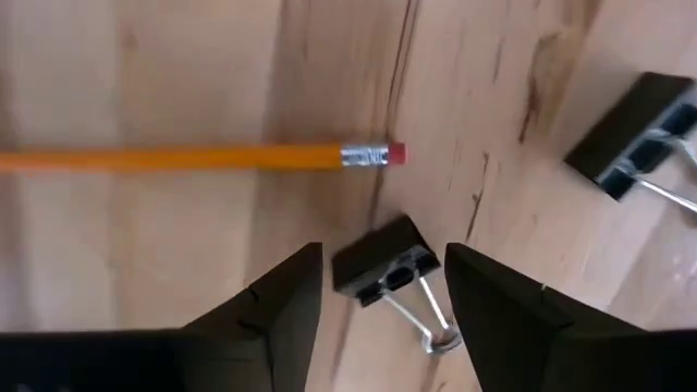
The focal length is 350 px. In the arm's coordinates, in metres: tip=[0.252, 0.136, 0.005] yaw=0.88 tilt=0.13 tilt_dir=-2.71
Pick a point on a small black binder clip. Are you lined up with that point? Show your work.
Small black binder clip: at (383, 268)
Where the gripper would land: (389, 247)
Error right in the picture ≈ -0.001 m
Error up in the picture ≈ -0.008 m
Picture right, in the arm's axes = (cos(yaw), sin(yaw)) = (cos(0.88), sin(0.88)) = (0.637, 0.771)
Picture up, in the arm's axes = (-sin(yaw), cos(yaw)) = (-0.771, 0.637)
Move = error right * picture right + error up * picture up = -0.001 * (0.637, 0.771) + (-0.008) * (-0.771, 0.637) = (0.006, -0.006) m
Target = tip + move = (0.252, 0.136) + (0.006, -0.006) = (0.258, 0.130) m
Length of the move = sqrt(0.006^2 + (-0.006)^2) = 0.008 m
Lined up (within 0.02 m)? 0.008 < 0.02, so yes
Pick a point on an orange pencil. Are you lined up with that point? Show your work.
Orange pencil: at (197, 158)
Where the gripper would land: (389, 247)
Error right in the picture ≈ -0.063 m
Error up in the picture ≈ 0.028 m
Picture right, in the arm's axes = (cos(yaw), sin(yaw)) = (cos(0.88), sin(0.88)) = (0.637, 0.771)
Picture up, in the arm's axes = (-sin(yaw), cos(yaw)) = (-0.771, 0.637)
Move = error right * picture right + error up * picture up = -0.063 * (0.637, 0.771) + 0.028 * (-0.771, 0.637) = (-0.062, -0.031) m
Target = tip + move = (0.252, 0.136) + (-0.062, -0.031) = (0.190, 0.105) m
Length of the move = sqrt((-0.062)^2 + (-0.031)^2) = 0.069 m
Lined up (within 0.02 m)? 0.069 >= 0.02, so no
